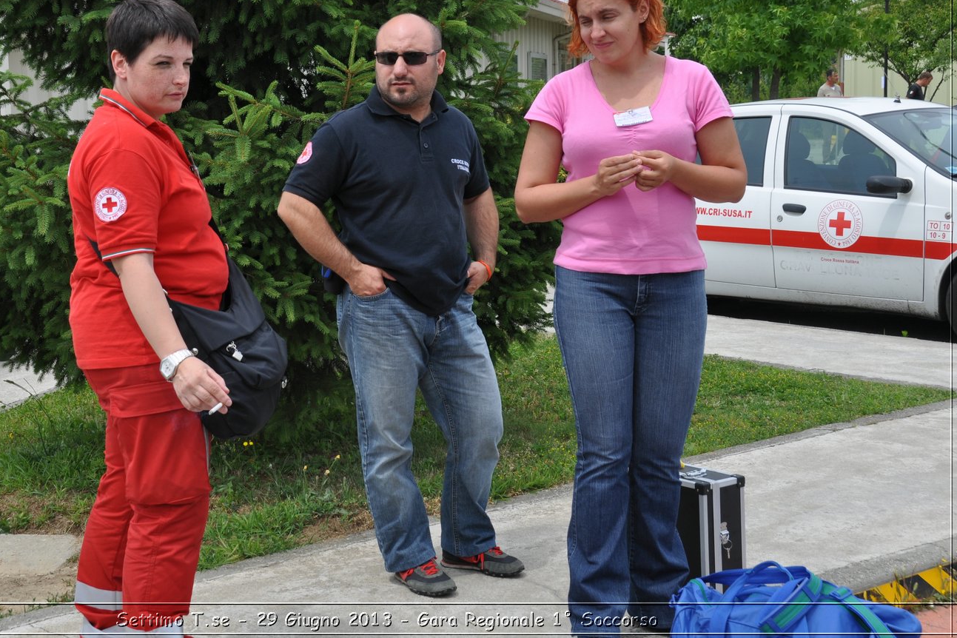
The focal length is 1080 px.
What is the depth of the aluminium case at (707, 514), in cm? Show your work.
Endpoints: (702, 467), (702, 576)
Actual span ≈ 36.5 cm
Span in the image = 576 - 467 = 109 px
Depth = focal length * actual span / span in the image = 1080 * 36.5 / 109 = 361.7 cm
